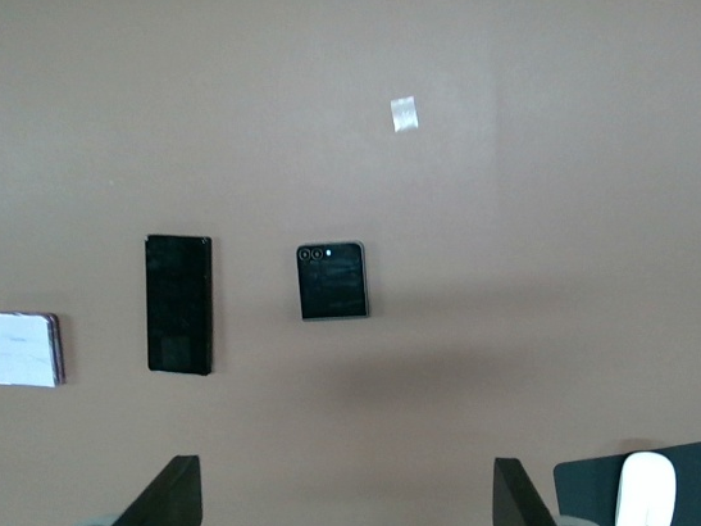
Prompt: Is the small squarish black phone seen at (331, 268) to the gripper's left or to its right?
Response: left

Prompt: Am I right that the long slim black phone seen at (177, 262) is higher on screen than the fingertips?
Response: Yes.

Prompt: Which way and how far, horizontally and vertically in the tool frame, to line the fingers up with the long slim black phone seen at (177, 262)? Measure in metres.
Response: It's 0.212 m to the left and 0.050 m up in the gripper's frame.

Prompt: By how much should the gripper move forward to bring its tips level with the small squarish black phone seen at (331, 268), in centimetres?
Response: 37.9 cm ahead.

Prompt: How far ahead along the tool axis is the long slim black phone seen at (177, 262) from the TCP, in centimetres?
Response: Looks like 38.6 cm.

